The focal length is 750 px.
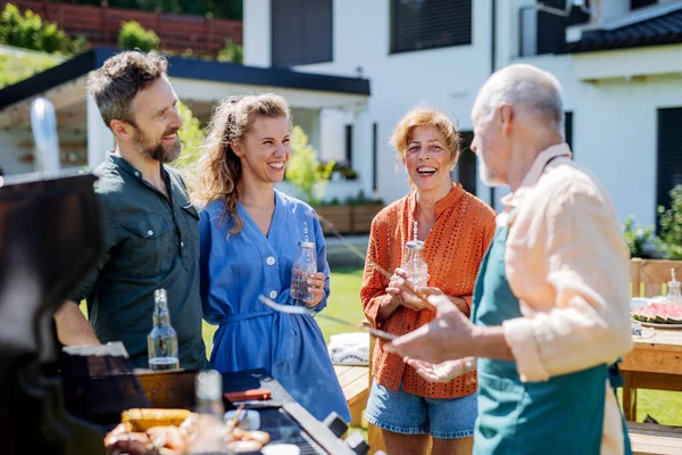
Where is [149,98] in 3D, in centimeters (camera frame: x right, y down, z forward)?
(-74, -50, 289)

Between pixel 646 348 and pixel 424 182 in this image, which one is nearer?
pixel 424 182

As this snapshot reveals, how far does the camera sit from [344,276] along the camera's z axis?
11938 mm

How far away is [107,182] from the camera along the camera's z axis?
2.83m

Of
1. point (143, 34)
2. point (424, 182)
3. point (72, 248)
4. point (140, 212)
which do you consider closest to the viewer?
point (72, 248)

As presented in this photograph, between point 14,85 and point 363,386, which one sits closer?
point 363,386

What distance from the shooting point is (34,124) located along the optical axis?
5.36 feet

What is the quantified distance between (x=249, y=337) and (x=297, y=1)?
1868 centimetres

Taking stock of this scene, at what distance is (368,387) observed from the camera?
15.0 ft

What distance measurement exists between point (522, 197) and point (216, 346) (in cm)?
164

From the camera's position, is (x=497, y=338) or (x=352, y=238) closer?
(x=497, y=338)

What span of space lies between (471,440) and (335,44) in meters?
17.7

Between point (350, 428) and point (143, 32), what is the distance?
27.5 meters

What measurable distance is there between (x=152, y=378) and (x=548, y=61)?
14477mm

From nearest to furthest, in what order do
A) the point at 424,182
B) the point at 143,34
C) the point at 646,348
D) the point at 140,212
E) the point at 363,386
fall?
the point at 140,212 < the point at 424,182 < the point at 646,348 < the point at 363,386 < the point at 143,34

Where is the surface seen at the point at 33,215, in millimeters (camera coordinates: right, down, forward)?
(-589, -23, 1432)

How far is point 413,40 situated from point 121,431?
1709 centimetres

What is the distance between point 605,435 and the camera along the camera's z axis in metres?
2.11

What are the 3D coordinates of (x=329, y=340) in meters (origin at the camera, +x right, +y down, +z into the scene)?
(-0.12, 1.11, 7.36)

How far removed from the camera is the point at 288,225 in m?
3.42

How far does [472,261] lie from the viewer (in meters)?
3.34

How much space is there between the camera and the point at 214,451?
1436mm

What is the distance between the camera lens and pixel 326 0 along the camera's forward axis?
20.1 meters
